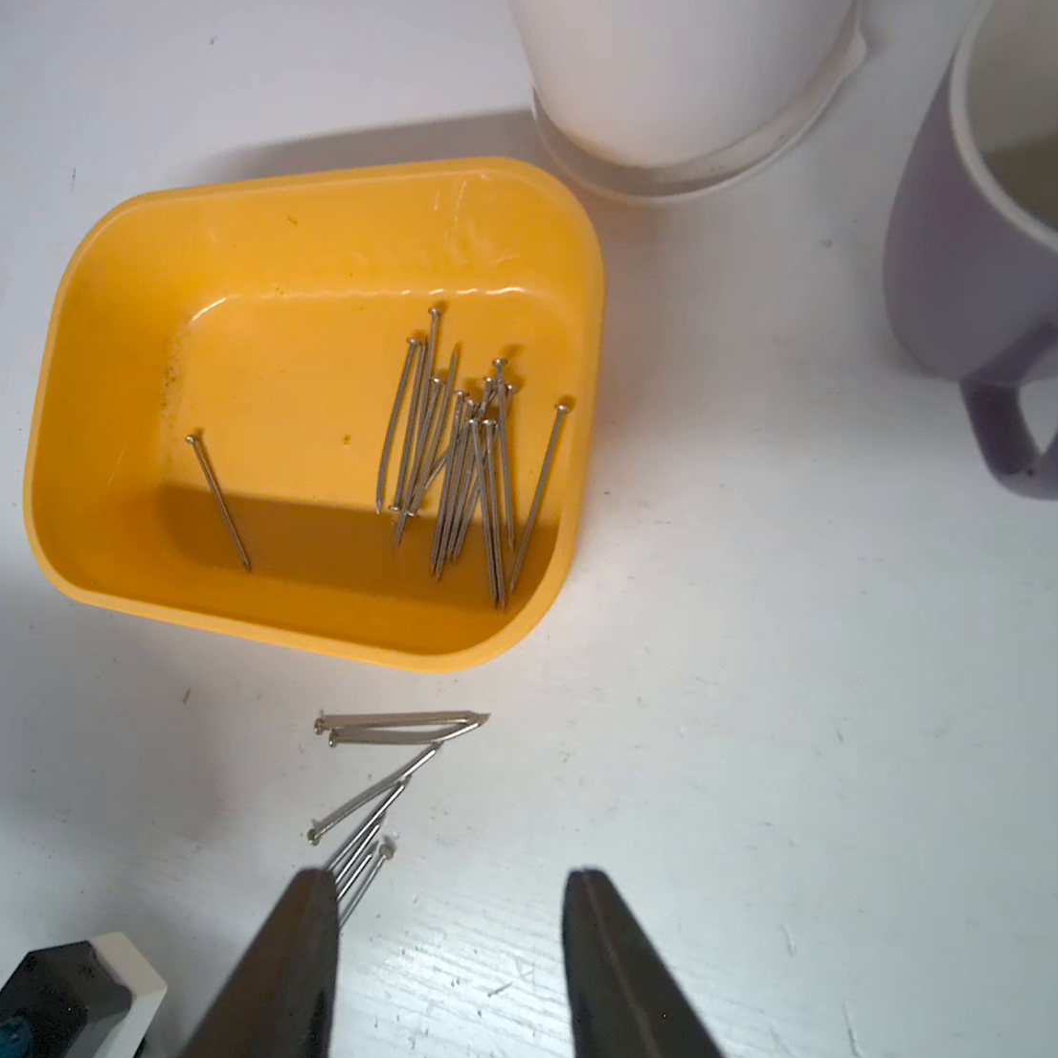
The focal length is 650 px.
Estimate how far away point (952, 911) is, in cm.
20.8
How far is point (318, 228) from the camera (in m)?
0.267
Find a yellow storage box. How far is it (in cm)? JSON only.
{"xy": [66, 364], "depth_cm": 28.9}
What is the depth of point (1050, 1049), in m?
0.196
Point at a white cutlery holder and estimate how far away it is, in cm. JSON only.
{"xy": [678, 66], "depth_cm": 19.3}
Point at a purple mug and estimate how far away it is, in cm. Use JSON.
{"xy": [1015, 266], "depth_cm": 14.1}
